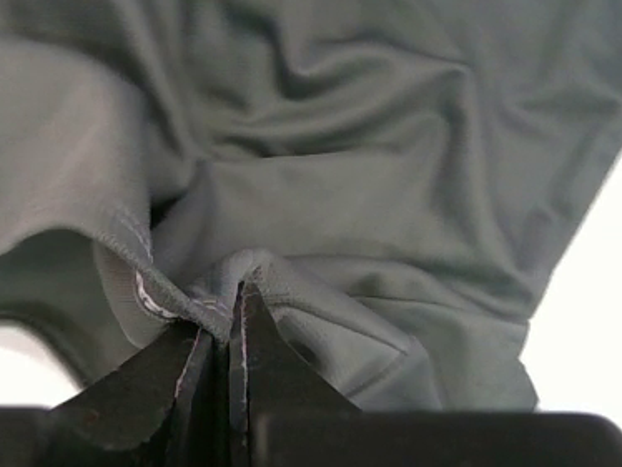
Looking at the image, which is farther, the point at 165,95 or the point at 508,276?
the point at 508,276

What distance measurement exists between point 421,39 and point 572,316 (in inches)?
5.23

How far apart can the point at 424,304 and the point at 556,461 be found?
23.6 centimetres

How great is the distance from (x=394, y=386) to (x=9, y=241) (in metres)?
0.155

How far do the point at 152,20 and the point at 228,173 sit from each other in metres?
0.067

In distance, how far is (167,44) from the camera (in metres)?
0.251

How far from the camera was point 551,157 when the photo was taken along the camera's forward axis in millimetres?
281

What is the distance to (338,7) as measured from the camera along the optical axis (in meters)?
0.261

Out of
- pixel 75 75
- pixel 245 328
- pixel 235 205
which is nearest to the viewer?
pixel 245 328

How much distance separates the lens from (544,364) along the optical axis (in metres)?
0.284

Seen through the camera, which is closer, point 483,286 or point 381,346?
point 381,346

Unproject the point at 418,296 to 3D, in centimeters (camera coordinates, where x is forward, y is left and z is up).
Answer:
(26.8, -4.3, -2.5)

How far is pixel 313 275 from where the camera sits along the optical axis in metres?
0.251

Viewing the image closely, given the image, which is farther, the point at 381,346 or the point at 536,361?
the point at 536,361

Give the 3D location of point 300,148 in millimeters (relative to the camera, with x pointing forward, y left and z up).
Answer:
(265, 5, 34)

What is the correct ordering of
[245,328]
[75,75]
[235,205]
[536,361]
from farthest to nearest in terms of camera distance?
[536,361]
[235,205]
[75,75]
[245,328]

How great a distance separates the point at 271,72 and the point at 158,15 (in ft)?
0.162

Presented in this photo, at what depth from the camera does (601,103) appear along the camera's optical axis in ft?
0.928

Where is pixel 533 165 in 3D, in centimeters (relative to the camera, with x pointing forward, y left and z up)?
(27.8, -9.2, 2.8)

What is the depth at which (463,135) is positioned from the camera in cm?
27.0

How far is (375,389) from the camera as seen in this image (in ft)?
0.814

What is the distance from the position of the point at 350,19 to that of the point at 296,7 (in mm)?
23

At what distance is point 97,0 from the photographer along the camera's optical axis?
0.243 m
